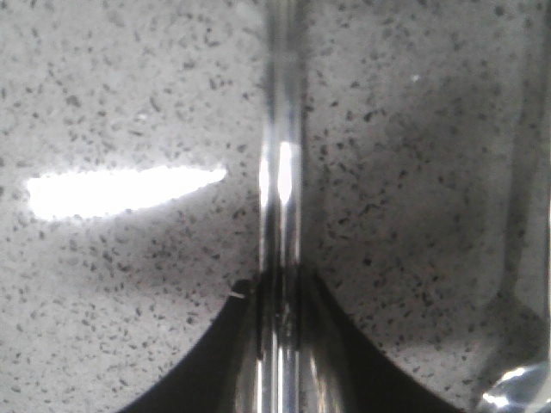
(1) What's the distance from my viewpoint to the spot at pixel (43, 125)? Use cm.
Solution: 11.2
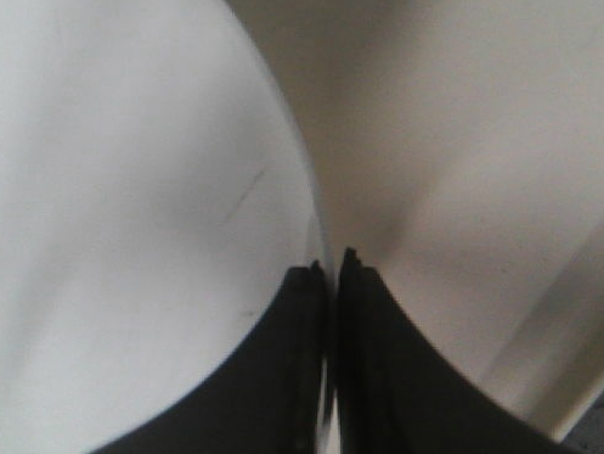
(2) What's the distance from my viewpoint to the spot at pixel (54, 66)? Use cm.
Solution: 15.4
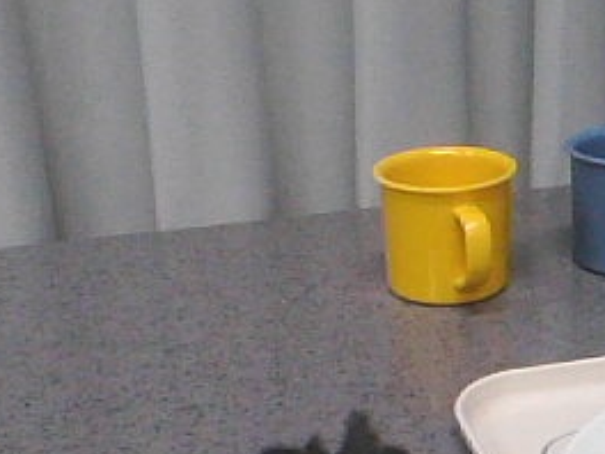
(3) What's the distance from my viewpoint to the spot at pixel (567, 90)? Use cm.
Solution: 76.6
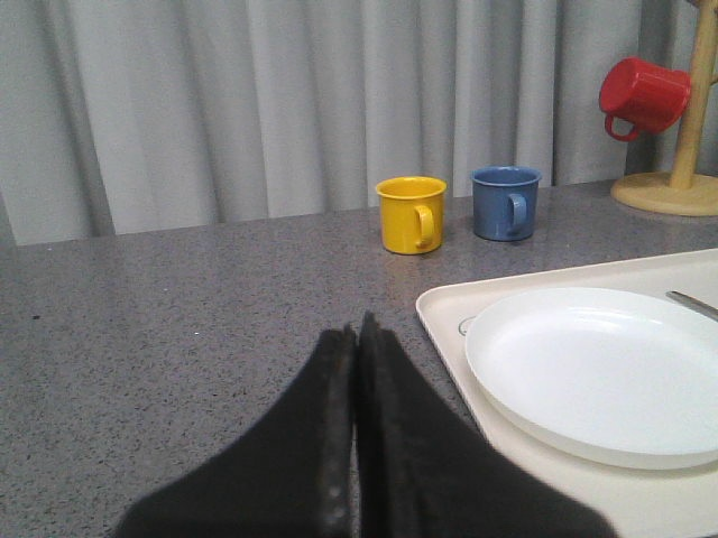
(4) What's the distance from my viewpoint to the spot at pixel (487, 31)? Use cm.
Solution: 71.3
